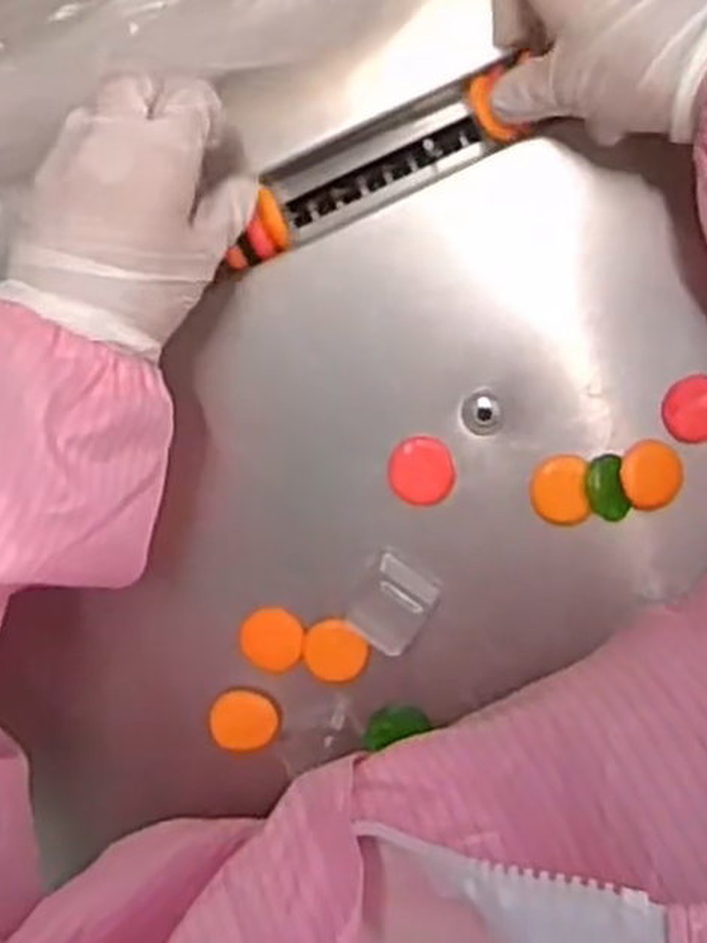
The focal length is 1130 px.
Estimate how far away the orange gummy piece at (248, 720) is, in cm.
50.7
